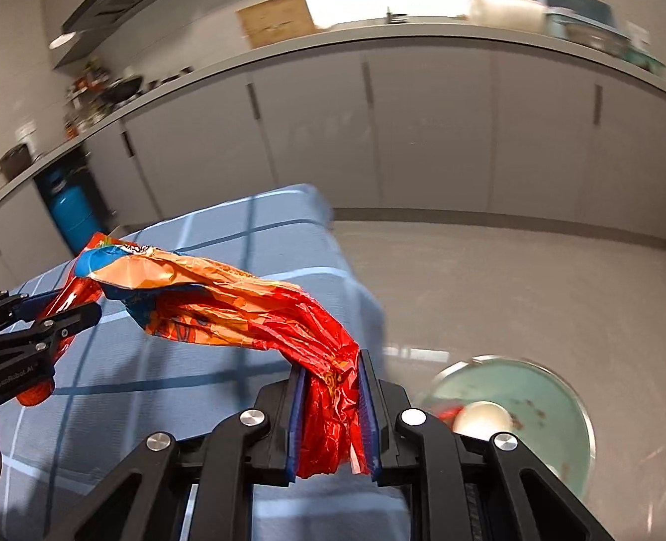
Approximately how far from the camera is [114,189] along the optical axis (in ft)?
4.91

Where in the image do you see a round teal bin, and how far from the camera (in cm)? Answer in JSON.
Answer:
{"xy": [561, 455], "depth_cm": 21.7}

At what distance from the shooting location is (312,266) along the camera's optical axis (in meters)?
0.31

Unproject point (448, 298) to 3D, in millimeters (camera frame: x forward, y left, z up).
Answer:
(887, -353, -83)

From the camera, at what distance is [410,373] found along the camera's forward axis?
724 millimetres

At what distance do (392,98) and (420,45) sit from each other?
215 mm

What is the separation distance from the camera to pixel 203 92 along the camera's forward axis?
1017 mm

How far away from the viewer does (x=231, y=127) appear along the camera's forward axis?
1.10 m

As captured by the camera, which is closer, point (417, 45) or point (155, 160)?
point (417, 45)

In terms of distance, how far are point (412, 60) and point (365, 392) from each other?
3.362ft

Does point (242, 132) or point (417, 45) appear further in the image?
point (242, 132)

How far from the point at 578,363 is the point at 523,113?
79.1 centimetres

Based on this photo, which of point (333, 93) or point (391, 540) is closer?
point (391, 540)

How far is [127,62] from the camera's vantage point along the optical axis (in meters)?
1.43

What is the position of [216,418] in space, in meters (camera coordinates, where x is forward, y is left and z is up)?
(0.189, 0.083, -0.105)

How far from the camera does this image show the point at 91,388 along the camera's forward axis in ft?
0.72

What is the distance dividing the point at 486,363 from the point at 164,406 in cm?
30.3

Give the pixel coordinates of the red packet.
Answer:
(32, 396)

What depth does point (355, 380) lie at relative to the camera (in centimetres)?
10.4
